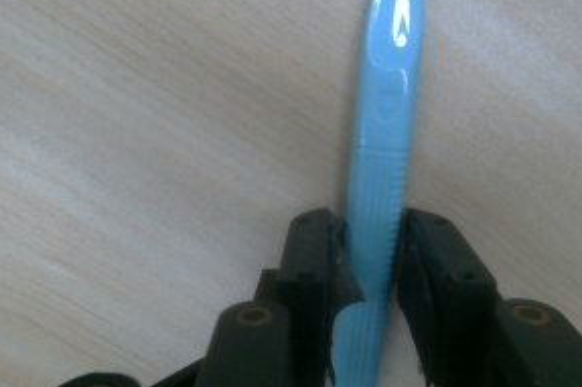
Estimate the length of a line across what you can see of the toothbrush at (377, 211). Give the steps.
Real size ≈ 1.1 cm
Edge pixels: (348, 208), (401, 214)
Size in the image = √((401 − 348)² + (214 − 208)²) = 53 px
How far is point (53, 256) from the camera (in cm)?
12.1
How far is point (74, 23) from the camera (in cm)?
10.1
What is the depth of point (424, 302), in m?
0.081
